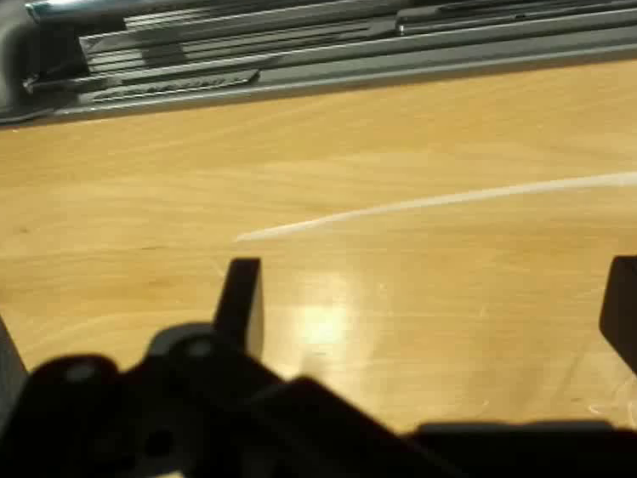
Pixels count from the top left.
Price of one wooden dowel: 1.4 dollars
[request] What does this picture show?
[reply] It shows a robot gripper's dark fingers over a light wooden surface, with metallic-looking parts along the top.
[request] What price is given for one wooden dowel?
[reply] 1.4 dollars
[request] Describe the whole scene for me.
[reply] A light, yellowish wooden surface fills most of the view, with a thin pale strip running across it and a bright reflection near the middle. Dark gripper parts show along the bottom and right side. Grey and silver metallic-looking parts run along the top edge.
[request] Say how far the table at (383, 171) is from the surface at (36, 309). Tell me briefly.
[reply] Roughly 22.8 centimetres in a straight line.
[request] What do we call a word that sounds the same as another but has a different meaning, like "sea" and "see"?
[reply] Such a word is called a homophone.
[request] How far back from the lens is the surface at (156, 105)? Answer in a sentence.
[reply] I'd estimate 30.6 centimetres.
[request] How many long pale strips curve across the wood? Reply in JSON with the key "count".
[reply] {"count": 1}
